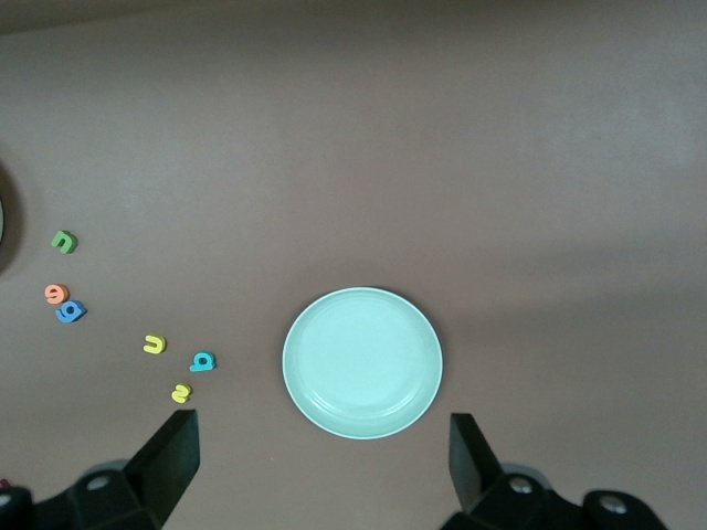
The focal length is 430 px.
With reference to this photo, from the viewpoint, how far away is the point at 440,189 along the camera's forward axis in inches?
20.16

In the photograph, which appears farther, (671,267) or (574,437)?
(574,437)

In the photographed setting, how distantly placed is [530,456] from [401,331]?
0.792 ft

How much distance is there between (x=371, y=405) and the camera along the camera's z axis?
1.816 ft

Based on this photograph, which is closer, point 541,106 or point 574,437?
point 541,106

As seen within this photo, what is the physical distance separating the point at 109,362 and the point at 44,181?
248 millimetres

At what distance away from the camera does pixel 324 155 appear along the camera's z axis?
1.684 feet

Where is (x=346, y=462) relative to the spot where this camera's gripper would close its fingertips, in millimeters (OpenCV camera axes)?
(-3, 204, 410)

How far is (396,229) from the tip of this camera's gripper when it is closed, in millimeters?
379

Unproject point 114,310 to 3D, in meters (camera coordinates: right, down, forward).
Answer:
(-0.319, 0.058, 0.559)

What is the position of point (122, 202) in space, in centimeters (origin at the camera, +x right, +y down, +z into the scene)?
(-29.6, -8.1, 53.6)

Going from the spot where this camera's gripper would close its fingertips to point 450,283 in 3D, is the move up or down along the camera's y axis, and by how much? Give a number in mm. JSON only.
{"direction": "up", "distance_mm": 39}

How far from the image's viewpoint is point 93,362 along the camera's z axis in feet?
1.88

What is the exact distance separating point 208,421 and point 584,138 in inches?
23.42

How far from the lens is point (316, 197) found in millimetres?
522

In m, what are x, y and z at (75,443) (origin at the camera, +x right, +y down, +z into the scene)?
(-0.393, 0.247, 0.593)

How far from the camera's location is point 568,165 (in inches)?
19.68

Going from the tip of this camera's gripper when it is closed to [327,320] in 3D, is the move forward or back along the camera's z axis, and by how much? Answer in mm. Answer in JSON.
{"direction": "forward", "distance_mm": 375}

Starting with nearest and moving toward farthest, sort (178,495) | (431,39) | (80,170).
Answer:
(178,495) < (431,39) < (80,170)

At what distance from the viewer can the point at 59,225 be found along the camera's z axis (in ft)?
1.79

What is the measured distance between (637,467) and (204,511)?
58.8 cm

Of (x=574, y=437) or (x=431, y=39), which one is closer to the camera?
(x=431, y=39)

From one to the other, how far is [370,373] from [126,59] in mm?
489

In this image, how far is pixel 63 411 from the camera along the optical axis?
1.922 ft

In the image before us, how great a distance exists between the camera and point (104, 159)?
0.53 meters

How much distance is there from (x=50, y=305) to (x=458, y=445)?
0.61m

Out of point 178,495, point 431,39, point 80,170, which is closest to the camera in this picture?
point 178,495
